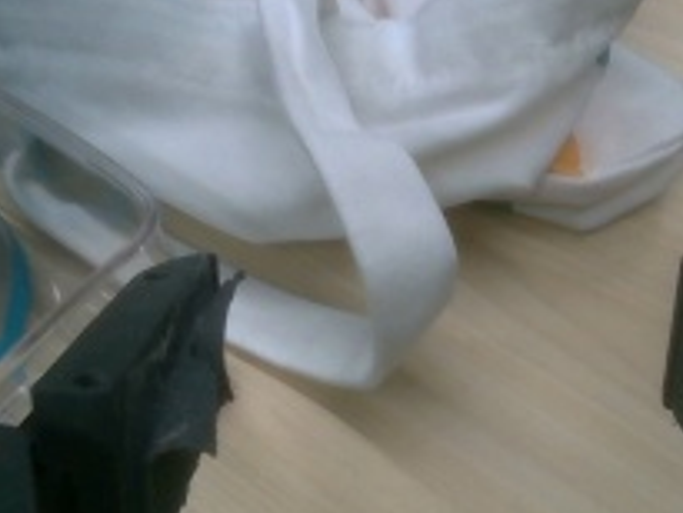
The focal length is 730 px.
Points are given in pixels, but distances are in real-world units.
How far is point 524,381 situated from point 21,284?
0.526 feet

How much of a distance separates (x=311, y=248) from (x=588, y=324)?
91 millimetres

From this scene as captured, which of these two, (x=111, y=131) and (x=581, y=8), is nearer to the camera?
(x=581, y=8)

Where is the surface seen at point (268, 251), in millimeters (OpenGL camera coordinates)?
(-24, 2, -240)

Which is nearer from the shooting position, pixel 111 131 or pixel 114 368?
pixel 114 368

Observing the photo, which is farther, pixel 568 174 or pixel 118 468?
pixel 568 174

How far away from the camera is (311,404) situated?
21.0cm

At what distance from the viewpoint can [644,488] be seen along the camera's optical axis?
0.616 feet

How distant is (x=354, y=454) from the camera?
20.0 cm

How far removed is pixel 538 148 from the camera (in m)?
0.20

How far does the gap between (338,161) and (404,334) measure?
45 mm

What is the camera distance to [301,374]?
0.21m

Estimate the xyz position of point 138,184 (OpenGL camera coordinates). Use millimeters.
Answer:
(-62, 22, -226)

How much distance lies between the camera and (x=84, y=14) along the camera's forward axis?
22.2cm

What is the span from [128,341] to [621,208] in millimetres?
189

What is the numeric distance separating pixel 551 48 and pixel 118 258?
143 mm

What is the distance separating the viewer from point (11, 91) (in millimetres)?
236

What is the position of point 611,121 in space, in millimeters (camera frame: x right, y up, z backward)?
(84, 42, -220)

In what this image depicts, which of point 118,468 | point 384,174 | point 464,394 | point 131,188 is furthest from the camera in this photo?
point 131,188

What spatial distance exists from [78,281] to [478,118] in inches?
5.45

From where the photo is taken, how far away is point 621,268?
22.5 cm

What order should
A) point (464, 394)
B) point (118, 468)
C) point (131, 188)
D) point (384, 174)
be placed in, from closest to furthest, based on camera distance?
point (118, 468), point (384, 174), point (464, 394), point (131, 188)

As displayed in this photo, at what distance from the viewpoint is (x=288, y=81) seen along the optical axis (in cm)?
19.7
